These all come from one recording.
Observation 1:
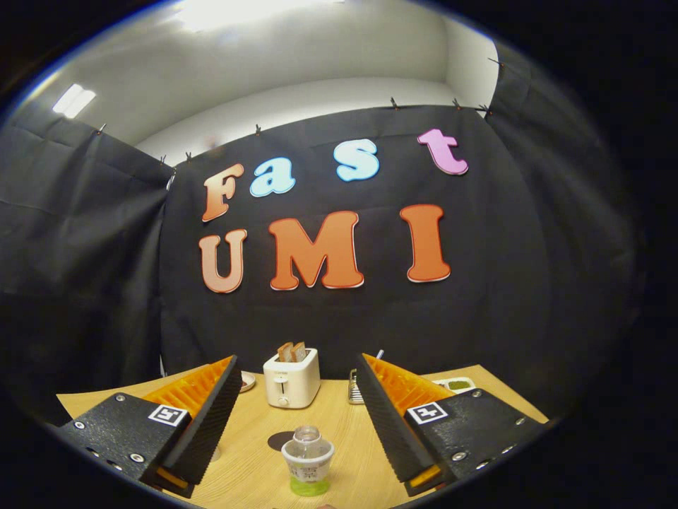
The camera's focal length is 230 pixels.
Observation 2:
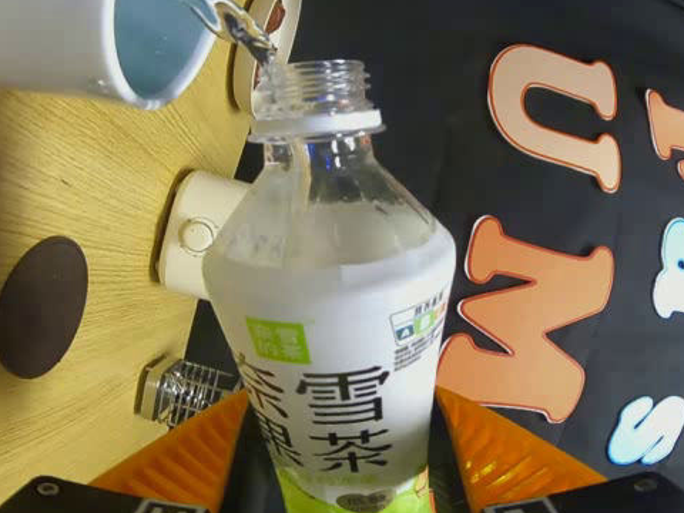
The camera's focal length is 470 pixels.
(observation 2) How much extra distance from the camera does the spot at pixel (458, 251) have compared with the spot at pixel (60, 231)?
446 mm

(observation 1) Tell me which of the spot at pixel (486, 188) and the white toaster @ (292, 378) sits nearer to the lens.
the white toaster @ (292, 378)

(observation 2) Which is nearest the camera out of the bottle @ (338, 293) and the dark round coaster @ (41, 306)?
the bottle

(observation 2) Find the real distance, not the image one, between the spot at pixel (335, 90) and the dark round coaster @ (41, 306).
235 mm

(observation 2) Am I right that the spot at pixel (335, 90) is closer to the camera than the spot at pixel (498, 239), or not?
yes

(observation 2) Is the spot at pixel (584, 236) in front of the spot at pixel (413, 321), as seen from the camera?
no

